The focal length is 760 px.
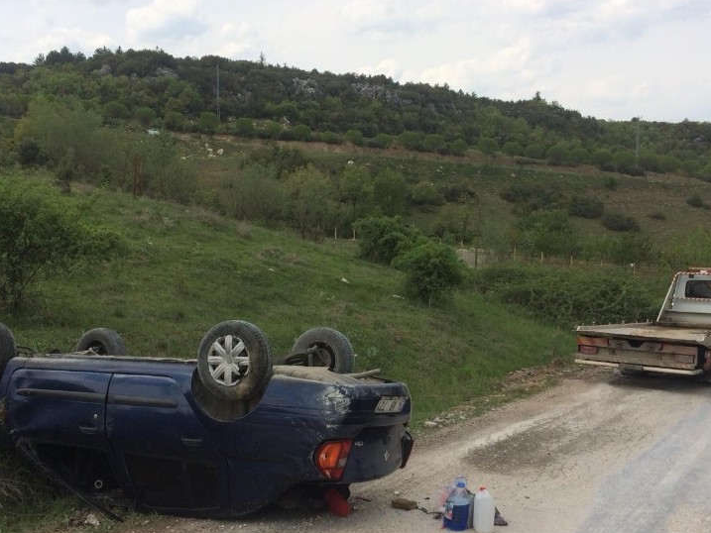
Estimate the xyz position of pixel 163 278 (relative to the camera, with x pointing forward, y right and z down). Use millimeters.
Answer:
(15500, -3966, 257)

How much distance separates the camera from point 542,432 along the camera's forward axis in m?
9.59

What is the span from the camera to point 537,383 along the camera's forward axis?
13845 millimetres

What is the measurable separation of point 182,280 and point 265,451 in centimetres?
1092

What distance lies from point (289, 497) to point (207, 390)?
1036 millimetres

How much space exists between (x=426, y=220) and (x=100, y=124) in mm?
26319

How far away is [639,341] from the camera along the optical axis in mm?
13668

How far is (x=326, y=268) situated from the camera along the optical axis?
2137cm

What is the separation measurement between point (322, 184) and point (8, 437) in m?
33.7

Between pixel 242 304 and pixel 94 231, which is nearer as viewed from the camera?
pixel 94 231

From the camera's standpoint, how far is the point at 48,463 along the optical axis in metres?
5.97

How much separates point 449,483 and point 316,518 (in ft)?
5.60

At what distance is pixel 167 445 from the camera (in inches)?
212

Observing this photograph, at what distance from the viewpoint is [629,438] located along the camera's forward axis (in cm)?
935

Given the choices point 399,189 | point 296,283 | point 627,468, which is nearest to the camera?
point 627,468

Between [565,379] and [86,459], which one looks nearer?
[86,459]

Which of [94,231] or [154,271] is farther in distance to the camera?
[154,271]

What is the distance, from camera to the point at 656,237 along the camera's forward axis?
6103 cm

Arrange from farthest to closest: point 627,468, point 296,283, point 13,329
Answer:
point 296,283, point 13,329, point 627,468

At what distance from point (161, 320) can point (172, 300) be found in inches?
62.3

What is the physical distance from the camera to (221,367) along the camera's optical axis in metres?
5.33

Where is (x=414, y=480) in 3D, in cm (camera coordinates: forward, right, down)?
(705, 56, 202)

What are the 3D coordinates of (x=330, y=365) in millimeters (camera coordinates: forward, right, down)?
(6717, -222, 882)
